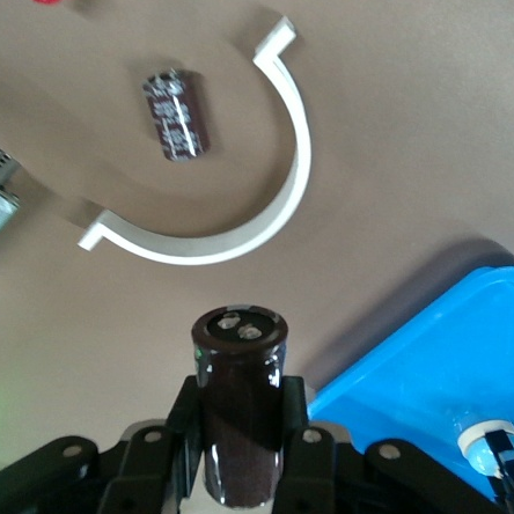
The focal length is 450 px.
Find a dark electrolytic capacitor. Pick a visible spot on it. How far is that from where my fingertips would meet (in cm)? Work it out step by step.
Where the fingertips would meet: pixel (242, 417), depth ≈ 16.4 cm
Dark electrolytic capacitor: pixel (240, 340), depth ≈ 13.0 cm
Forward = object depth − fingertip depth = 13.0 − 16.4 = -3.4 cm
Right of the fingertips ≈ 0.1 cm
Down from the fingertips ≈ -3.5 cm
Total distance = √(forward² + right² + down²) = √((-3.4)² + 0.1² + (-3.5)²) = 4.9 cm
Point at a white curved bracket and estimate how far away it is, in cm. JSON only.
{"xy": [210, 249], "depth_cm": 32.2}
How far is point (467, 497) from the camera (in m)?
0.093
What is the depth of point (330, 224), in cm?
33.4
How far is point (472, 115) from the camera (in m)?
0.288
